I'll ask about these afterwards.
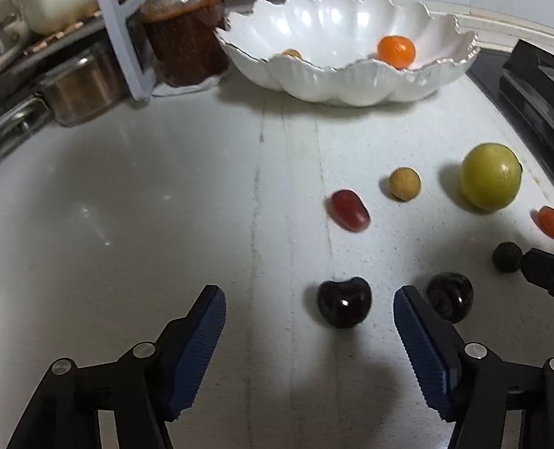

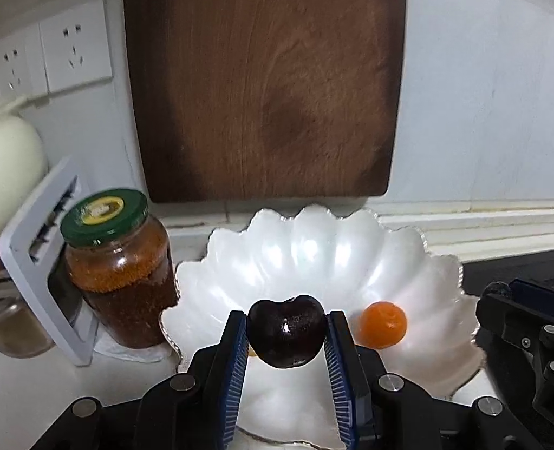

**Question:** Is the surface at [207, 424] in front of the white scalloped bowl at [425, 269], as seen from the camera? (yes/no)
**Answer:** yes

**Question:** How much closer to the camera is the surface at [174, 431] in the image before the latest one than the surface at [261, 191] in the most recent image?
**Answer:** 223 mm

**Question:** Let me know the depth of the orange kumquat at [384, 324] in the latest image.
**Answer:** 283 mm

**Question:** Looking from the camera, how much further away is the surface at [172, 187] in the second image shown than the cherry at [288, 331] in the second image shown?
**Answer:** 238 mm

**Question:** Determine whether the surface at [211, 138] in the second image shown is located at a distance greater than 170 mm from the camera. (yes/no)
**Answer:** yes

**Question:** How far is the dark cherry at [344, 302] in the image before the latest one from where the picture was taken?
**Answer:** 143 mm

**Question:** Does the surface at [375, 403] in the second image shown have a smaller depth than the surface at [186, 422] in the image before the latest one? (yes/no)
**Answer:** yes

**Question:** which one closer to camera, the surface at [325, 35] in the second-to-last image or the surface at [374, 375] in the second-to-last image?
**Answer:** the surface at [374, 375] in the second-to-last image

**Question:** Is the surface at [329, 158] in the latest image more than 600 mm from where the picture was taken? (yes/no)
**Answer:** no

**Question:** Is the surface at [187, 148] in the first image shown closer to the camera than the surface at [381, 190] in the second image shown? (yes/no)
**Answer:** yes

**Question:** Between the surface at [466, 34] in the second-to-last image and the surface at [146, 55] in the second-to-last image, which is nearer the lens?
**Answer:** the surface at [466, 34] in the second-to-last image

